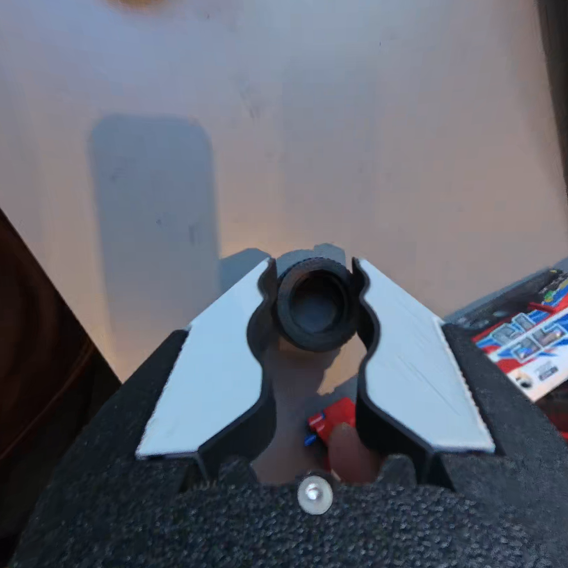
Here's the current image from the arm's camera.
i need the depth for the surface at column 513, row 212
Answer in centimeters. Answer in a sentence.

From the viewpoint of this photo, the surface at column 513, row 212 is 18.2 cm away.

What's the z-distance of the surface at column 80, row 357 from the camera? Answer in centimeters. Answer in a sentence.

The surface at column 80, row 357 sits 22.2 cm from the camera.

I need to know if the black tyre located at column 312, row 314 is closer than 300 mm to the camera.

yep

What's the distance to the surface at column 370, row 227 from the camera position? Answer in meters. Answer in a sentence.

The depth of the surface at column 370, row 227 is 0.167 m.

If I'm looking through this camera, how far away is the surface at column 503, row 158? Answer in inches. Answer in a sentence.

Relative to the camera, the surface at column 503, row 158 sits at a depth of 6.9 in.

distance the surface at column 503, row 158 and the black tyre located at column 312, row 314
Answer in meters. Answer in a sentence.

A string stretched from the surface at column 503, row 158 to the black tyre located at column 312, row 314 would measure 0.148 m.

